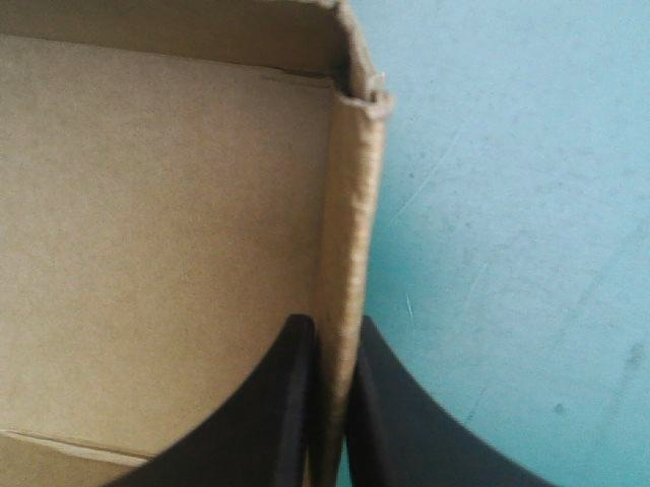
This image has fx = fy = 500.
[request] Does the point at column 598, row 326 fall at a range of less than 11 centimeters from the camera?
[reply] No
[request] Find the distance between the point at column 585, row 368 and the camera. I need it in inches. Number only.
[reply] 8.4
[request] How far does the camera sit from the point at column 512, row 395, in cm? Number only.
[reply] 21.7
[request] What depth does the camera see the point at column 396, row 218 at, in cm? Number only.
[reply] 21.3
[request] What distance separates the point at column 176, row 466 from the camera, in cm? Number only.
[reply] 6.2
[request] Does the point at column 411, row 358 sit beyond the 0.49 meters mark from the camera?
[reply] No
